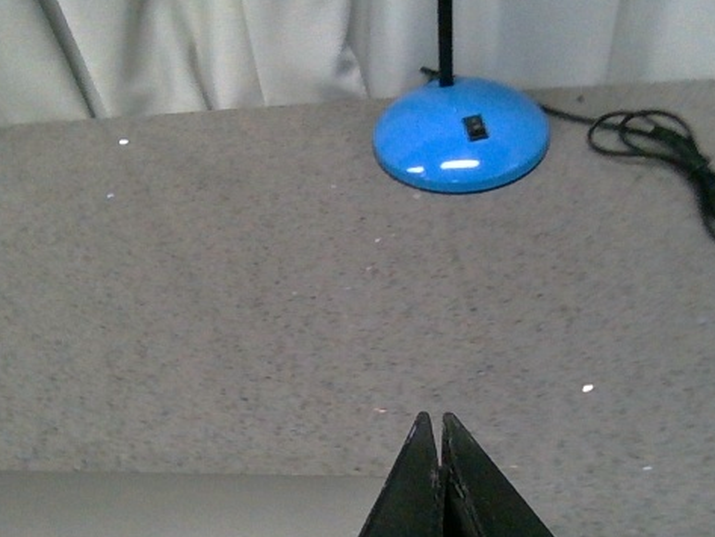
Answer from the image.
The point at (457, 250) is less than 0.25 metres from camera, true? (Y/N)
N

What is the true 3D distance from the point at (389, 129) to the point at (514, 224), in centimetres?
13.5 centimetres

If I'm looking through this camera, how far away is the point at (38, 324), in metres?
0.415 metres

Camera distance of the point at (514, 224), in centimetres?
41.8 centimetres

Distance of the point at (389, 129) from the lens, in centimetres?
48.7 centimetres

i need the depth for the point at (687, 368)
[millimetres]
321 millimetres

